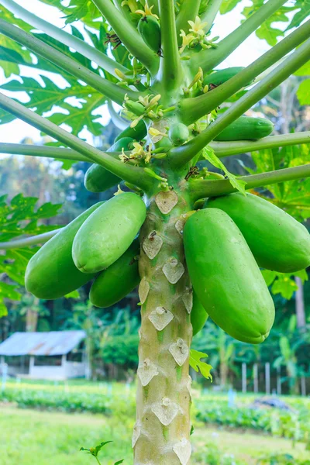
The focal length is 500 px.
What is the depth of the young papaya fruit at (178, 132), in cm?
121.3
